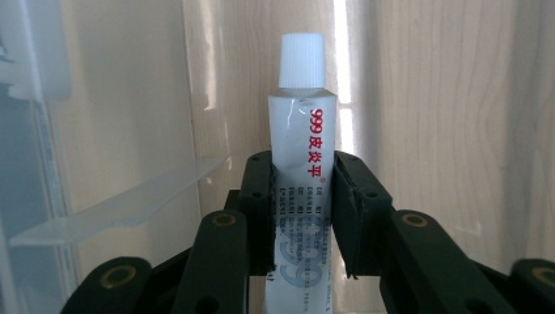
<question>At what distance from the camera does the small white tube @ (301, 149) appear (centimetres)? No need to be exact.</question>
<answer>The depth is 9 centimeters.</answer>
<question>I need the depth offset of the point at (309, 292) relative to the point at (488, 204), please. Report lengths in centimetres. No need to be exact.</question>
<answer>Just about -6 centimeters.</answer>
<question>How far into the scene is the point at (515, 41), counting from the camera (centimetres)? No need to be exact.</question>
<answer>Looks like 14 centimeters.</answer>
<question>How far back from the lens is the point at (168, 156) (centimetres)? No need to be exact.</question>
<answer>I'd estimate 15 centimeters.</answer>
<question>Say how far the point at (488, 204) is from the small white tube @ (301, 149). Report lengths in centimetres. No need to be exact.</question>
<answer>Close to 13 centimeters.</answer>
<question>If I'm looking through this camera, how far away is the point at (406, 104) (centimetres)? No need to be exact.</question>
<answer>Close to 14 centimeters.</answer>
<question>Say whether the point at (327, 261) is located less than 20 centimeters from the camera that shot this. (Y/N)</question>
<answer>Y</answer>
